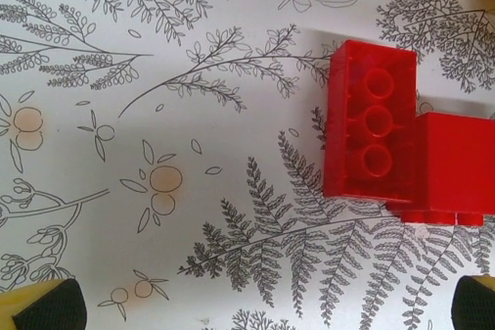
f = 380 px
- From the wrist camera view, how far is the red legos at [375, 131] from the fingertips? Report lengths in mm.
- 88 mm
